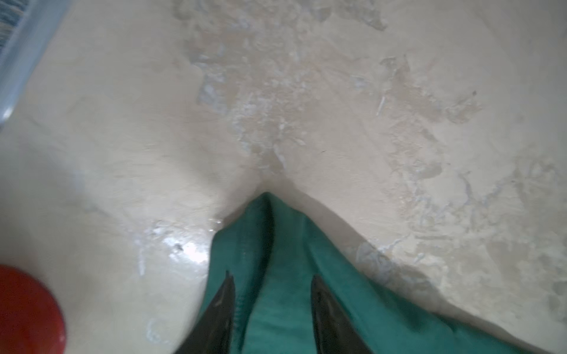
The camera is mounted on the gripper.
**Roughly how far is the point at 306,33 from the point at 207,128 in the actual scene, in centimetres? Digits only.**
8.4

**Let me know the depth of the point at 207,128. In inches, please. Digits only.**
5.1

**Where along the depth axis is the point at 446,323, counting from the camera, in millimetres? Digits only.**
146

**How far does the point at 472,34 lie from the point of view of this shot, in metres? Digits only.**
0.129

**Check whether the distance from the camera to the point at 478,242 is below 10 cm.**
no

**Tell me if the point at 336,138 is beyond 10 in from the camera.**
no

